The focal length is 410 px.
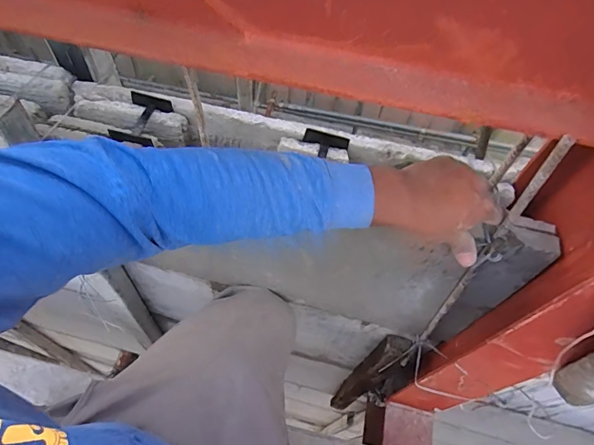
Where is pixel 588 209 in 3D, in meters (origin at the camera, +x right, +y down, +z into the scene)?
(0.326, -0.014, 0.487)

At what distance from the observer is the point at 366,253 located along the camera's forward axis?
594 mm

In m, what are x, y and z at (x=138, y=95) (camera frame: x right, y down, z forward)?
(-0.231, -0.186, 0.582)

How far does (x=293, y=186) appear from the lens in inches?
14.85

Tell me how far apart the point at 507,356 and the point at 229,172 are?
0.446 metres

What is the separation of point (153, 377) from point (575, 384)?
54.7 cm

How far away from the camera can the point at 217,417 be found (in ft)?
1.850

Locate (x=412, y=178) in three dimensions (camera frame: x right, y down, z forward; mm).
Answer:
(116, -44, 426)

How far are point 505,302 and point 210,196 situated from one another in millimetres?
485

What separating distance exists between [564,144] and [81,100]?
60.1 cm

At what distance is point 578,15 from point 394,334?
0.626 m

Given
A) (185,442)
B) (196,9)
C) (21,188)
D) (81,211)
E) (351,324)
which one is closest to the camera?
(21,188)

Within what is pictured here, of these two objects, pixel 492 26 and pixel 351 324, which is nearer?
pixel 492 26

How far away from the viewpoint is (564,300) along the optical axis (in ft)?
1.355

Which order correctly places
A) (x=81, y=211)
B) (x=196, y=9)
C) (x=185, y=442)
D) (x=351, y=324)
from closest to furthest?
(x=81, y=211)
(x=196, y=9)
(x=185, y=442)
(x=351, y=324)

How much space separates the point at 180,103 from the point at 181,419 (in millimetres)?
446

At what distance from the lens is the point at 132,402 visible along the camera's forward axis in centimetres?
54.0

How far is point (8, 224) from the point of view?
0.242m

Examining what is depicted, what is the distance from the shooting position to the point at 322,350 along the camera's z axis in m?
1.021

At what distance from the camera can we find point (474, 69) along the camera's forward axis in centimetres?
38.2

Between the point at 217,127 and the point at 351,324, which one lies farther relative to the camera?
the point at 351,324

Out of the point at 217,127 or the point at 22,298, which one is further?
the point at 217,127

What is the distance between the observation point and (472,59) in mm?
373
